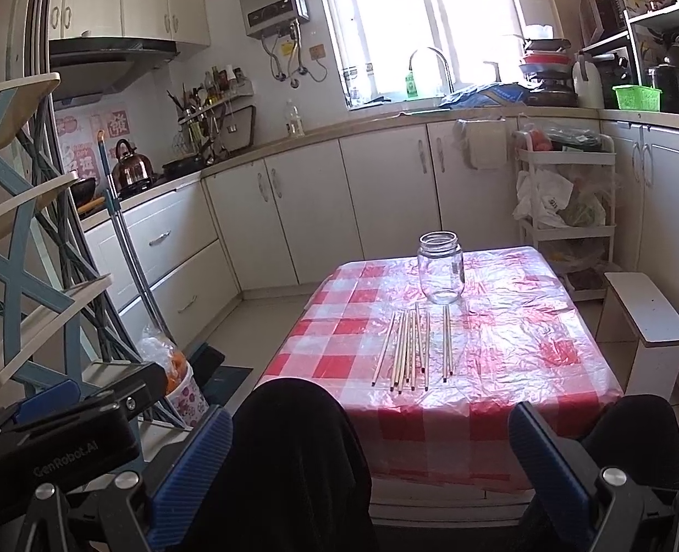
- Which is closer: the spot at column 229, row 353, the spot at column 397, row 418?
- the spot at column 397, row 418
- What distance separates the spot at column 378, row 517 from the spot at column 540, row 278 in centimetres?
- 62 centimeters
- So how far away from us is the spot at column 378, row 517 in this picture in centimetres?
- 60 centimeters
